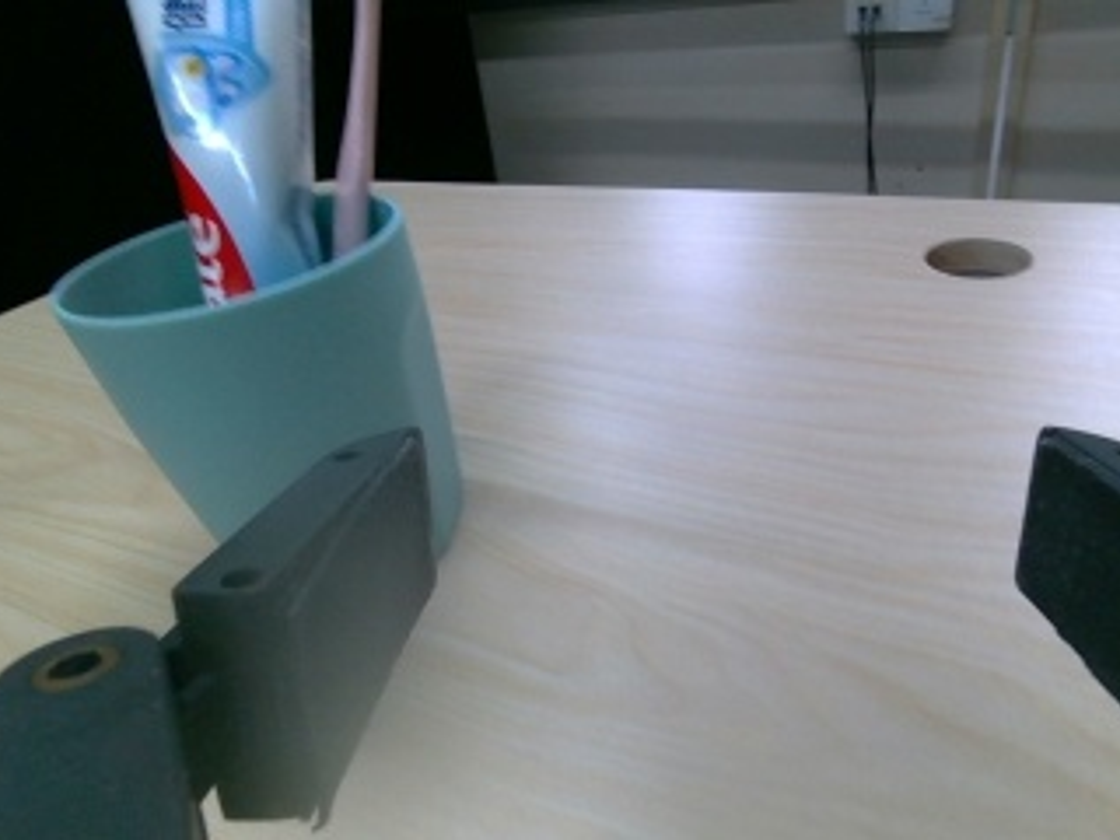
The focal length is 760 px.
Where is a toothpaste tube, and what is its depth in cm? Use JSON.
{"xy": [225, 47], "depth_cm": 19.0}
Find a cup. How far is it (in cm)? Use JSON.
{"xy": [257, 379], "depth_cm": 17.3}
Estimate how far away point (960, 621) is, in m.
0.194
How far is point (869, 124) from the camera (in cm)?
135.5
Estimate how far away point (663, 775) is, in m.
0.170
